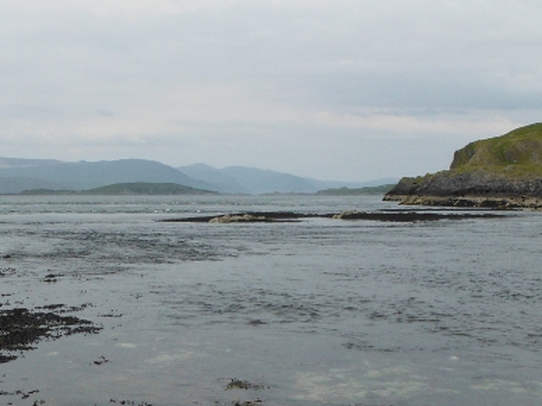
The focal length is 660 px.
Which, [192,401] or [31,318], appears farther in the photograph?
[31,318]

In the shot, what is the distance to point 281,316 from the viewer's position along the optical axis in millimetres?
28758

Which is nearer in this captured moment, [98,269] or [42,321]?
[42,321]

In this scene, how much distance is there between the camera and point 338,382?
18479 mm

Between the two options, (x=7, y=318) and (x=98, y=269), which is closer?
(x=7, y=318)

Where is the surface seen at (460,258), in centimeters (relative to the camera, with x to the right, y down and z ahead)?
(1460, 441, 5430)

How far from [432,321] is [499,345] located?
4500 millimetres

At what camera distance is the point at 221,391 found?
17175mm

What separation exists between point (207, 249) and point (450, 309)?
1355 inches

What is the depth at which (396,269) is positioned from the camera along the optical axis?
46.8 metres

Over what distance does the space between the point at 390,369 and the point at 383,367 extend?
0.79 feet

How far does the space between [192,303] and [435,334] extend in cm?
1154

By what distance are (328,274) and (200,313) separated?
16.4 metres

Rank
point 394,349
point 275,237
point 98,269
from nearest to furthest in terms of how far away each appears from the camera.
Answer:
point 394,349, point 98,269, point 275,237

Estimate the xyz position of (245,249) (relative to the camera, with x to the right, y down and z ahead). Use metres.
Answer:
(-2.58, 4.45, 63.62)

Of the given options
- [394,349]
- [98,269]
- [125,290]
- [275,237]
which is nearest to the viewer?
[394,349]

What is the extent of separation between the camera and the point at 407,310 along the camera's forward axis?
30896 mm

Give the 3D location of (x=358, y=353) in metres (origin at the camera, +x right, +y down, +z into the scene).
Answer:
(2.77, 4.91, 22.06)

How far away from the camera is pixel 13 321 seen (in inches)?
996

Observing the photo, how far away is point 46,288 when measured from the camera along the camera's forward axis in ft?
117

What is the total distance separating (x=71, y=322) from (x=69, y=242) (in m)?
47.3

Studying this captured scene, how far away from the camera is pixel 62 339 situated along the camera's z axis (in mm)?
22657

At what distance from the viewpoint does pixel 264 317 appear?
28.3 m
